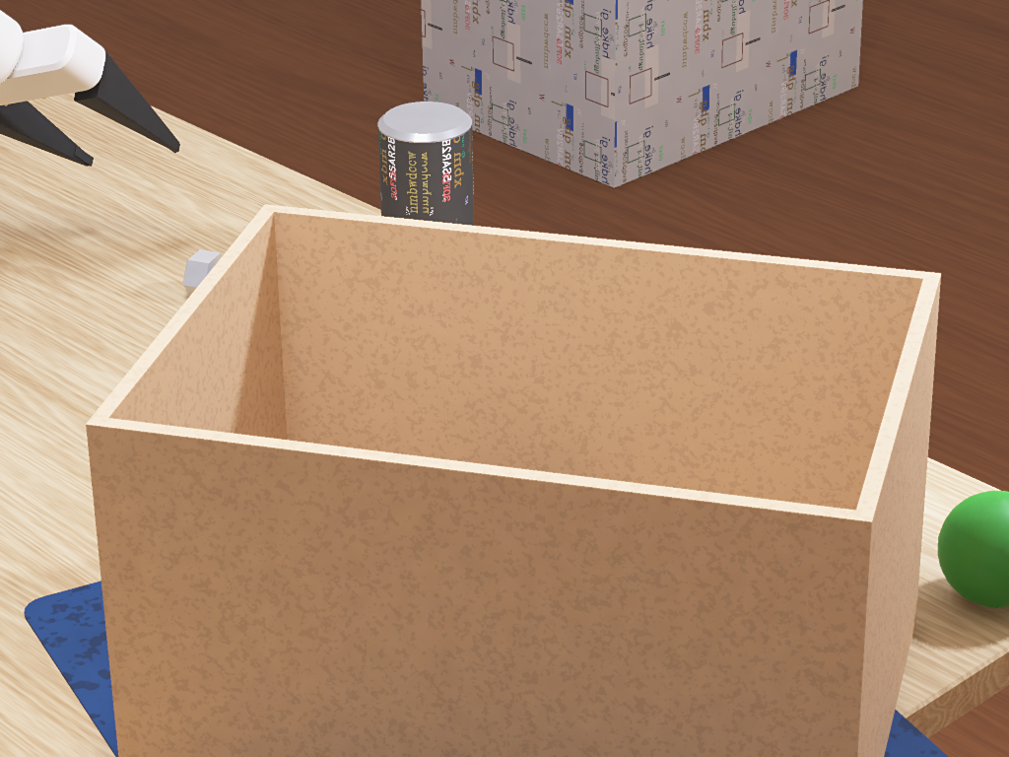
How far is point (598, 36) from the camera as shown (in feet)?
11.87

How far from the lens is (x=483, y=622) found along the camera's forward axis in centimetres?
129.5

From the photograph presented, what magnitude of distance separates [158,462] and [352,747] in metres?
0.18

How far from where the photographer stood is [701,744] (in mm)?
1295

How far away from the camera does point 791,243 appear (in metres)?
3.54

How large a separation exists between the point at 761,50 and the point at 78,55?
2.16 metres

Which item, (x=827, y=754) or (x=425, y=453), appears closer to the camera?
(x=827, y=754)

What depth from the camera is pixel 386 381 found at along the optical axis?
1.55 meters

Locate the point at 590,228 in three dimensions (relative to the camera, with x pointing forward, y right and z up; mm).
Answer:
(3595, 115, 200)

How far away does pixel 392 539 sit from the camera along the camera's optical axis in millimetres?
1286

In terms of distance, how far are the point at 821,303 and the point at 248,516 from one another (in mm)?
346

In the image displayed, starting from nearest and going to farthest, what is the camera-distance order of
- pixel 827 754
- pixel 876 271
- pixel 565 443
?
pixel 827 754 → pixel 876 271 → pixel 565 443

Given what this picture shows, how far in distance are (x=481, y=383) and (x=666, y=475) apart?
117 mm

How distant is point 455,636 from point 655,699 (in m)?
0.10

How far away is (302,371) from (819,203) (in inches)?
85.78

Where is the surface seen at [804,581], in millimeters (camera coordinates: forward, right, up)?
(1237, 138, -93)

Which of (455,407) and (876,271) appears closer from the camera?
(876,271)

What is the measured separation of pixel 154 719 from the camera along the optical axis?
1376mm

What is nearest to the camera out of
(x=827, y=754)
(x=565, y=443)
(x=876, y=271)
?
(x=827, y=754)

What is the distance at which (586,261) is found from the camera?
4.842ft

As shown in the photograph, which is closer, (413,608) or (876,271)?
(413,608)

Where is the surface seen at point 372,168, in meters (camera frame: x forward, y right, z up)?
(3.777, -0.184, 0.295)

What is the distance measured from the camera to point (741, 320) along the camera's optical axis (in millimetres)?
1468
